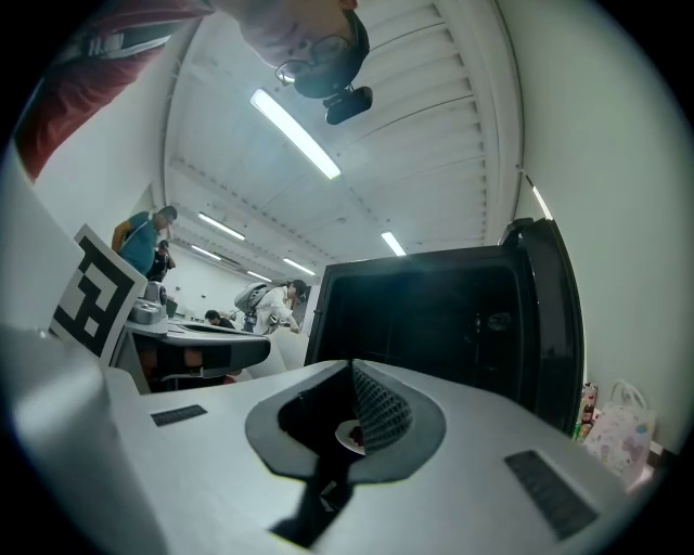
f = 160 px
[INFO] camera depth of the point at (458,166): 186 centimetres
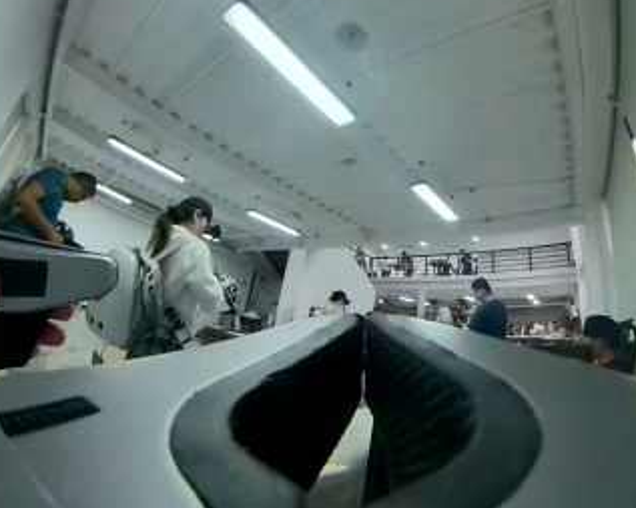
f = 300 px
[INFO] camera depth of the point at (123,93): 324 centimetres
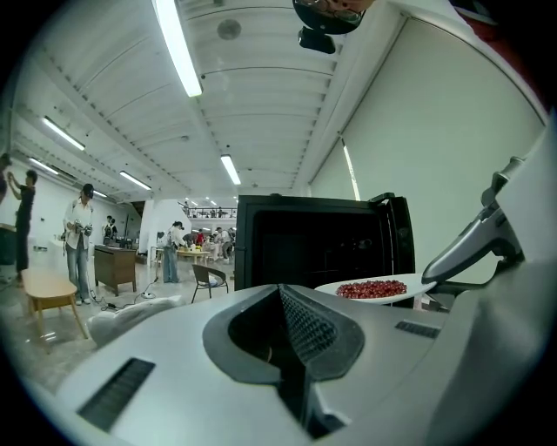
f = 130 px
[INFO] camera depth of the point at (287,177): 391 centimetres
